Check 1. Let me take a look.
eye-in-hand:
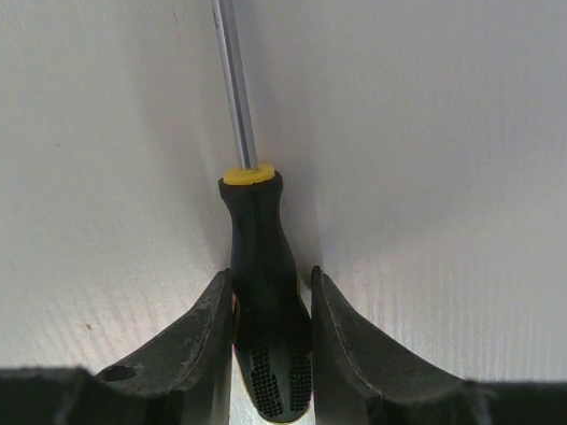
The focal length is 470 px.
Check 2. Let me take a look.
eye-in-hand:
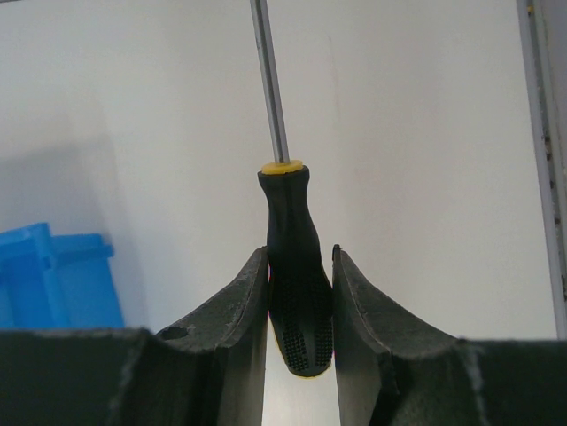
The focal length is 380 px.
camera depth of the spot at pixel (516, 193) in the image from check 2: 0.425 m
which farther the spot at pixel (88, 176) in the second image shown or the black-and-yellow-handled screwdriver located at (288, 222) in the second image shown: The spot at pixel (88, 176) in the second image shown
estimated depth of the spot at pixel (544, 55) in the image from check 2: 0.430 m
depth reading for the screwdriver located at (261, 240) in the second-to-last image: 0.126 m
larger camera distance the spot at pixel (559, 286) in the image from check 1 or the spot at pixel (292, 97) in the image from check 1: The spot at pixel (559, 286) in the image from check 1
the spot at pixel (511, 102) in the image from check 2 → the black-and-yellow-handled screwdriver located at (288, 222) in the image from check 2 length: 0.419 m
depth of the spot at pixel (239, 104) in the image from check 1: 0.123 m
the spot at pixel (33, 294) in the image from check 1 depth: 0.153 m
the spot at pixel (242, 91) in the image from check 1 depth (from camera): 0.122 m
